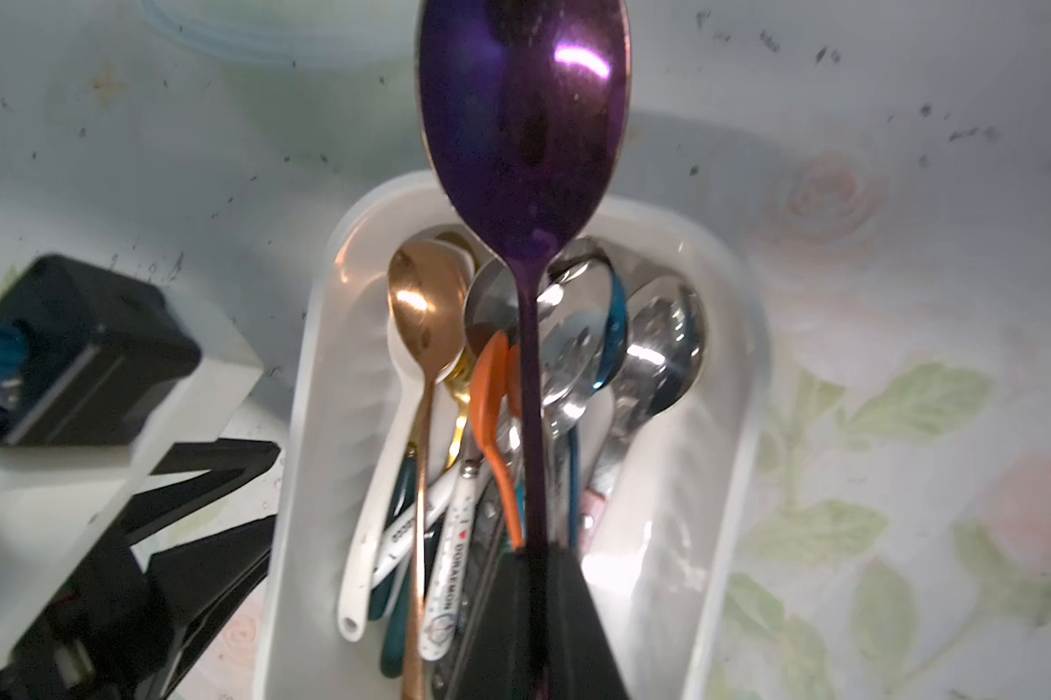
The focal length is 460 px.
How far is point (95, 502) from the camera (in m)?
0.114
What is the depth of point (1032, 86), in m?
0.187
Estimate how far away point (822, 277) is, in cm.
20.2
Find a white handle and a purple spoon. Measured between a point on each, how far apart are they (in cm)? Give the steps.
White handle: at (451, 557), depth: about 20.0 cm
Purple spoon: at (523, 33), depth: about 8.5 cm
Difference across the image: about 15.5 cm
Depth difference = 20.0 - 8.5 = 11.5 cm
Total distance = sqrt(difference across the image^2 + depth difference^2) = sqrt(15.5^2 + 11.5^2) = 19.3 cm
